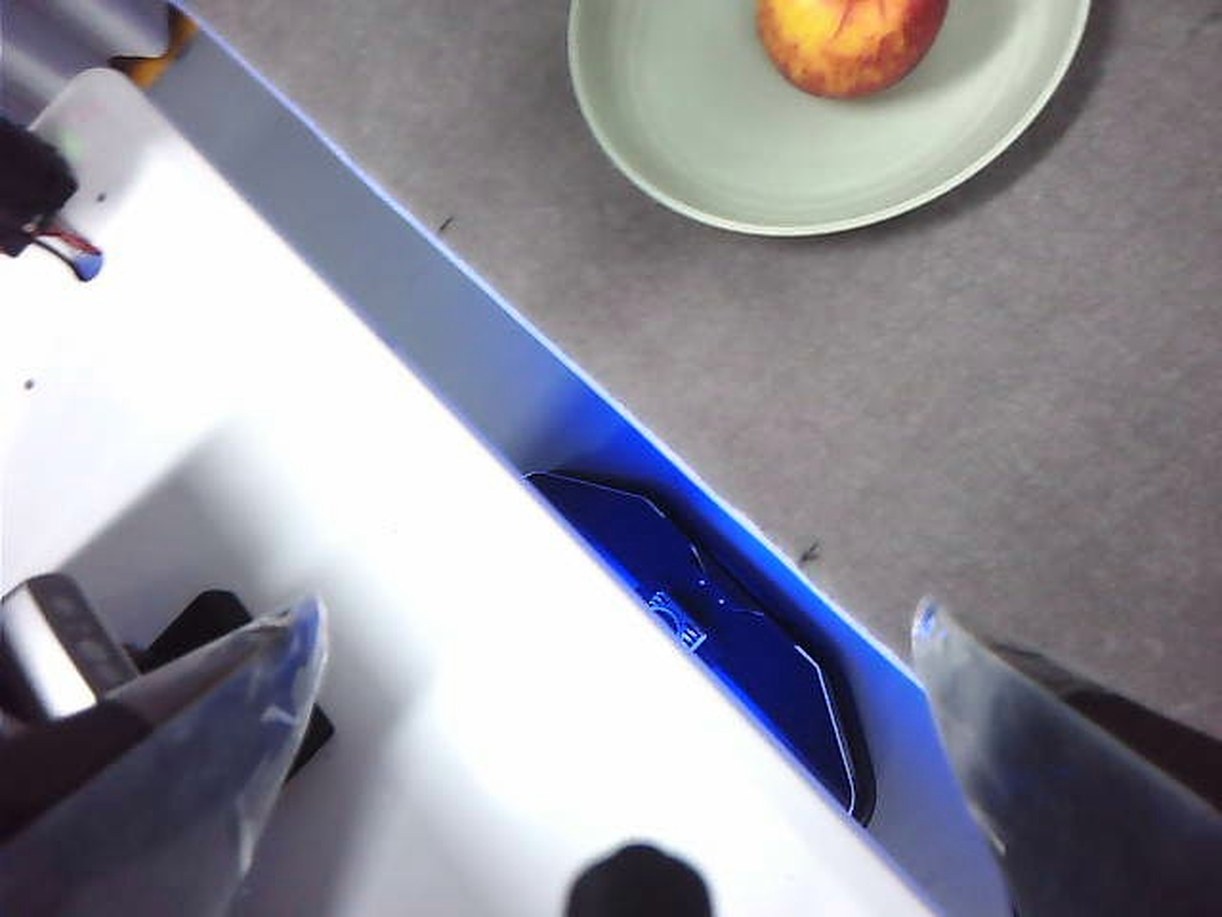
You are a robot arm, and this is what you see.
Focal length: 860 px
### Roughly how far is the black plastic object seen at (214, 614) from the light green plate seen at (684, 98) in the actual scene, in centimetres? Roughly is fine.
about 30 cm

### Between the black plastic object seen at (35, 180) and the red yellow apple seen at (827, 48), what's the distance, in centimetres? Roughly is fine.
about 39 cm

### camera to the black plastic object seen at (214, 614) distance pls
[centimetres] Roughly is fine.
about 38 cm

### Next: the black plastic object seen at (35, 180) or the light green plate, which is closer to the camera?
the light green plate

